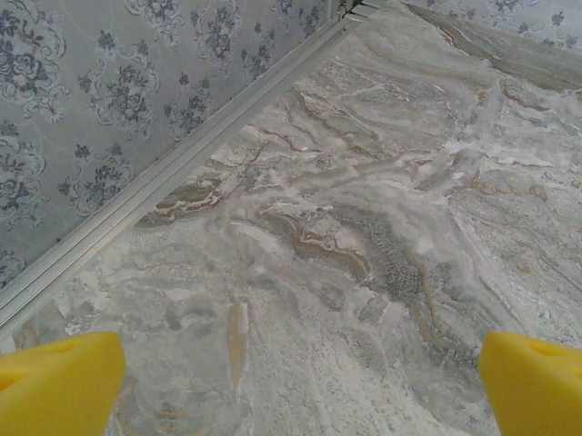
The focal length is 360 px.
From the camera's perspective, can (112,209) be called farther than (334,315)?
Yes

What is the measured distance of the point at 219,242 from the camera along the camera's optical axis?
249mm

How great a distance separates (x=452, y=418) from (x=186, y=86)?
33.8 cm

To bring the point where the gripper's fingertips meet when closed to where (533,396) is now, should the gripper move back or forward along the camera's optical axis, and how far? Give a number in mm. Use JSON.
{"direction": "back", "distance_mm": 19}

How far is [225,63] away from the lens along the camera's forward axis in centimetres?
37.4

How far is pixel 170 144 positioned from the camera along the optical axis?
0.360m

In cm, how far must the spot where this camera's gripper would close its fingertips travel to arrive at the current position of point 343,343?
12.6

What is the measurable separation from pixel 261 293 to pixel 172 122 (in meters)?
0.212

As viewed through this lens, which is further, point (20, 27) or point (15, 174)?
point (15, 174)

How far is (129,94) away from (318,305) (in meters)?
0.231

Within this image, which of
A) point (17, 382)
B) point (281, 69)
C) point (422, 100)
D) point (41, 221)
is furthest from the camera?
point (281, 69)

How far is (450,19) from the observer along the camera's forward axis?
42.1 centimetres

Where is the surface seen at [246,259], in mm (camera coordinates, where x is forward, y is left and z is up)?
(241, 33, -27)

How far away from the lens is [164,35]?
0.969 ft

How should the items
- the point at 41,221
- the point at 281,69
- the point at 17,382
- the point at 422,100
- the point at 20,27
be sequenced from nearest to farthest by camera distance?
the point at 17,382
the point at 20,27
the point at 41,221
the point at 422,100
the point at 281,69

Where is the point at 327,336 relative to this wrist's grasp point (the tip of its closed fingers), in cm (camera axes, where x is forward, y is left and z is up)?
(11.9, -1.8, -3.5)

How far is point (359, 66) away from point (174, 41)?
182 millimetres

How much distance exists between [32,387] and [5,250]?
26.3 cm

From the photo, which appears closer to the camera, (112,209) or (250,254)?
(250,254)

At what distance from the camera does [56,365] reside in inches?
2.83

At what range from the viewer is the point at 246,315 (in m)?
0.219

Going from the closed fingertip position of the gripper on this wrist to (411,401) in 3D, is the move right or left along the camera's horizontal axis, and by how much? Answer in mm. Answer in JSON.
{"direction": "right", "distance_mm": 62}

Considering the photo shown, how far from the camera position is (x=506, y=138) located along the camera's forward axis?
1.006ft

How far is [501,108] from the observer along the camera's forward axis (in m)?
0.330

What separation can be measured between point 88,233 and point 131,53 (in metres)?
0.147

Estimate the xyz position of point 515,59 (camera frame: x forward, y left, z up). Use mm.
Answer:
(375, -234, 169)

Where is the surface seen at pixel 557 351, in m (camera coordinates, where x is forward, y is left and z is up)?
(0.077, -0.057, -0.029)
